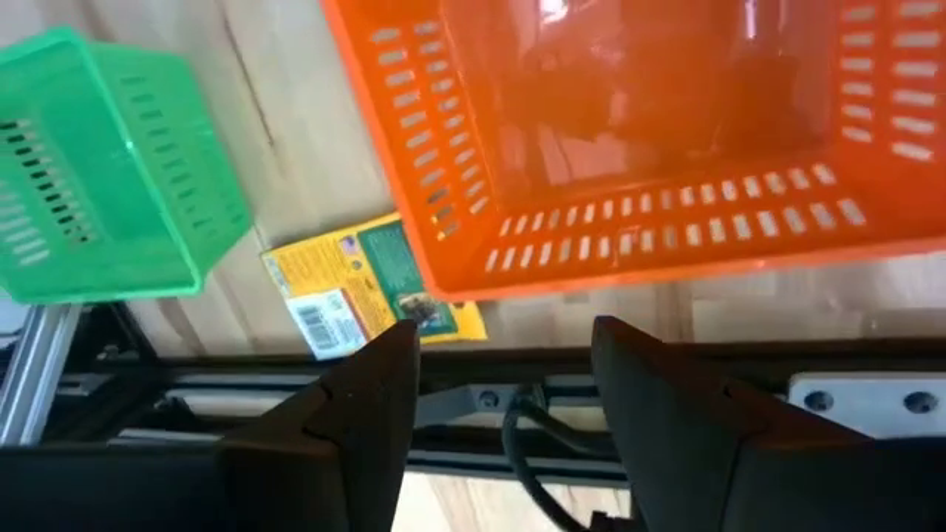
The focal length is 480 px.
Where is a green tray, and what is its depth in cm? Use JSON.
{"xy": [102, 163], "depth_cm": 27.8}
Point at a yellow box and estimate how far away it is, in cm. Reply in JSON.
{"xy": [368, 281], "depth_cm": 24.7}
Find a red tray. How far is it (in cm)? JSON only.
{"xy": [665, 133], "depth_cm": 17.8}
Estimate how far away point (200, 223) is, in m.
0.224
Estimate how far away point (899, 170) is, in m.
0.132
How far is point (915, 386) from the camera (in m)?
0.168
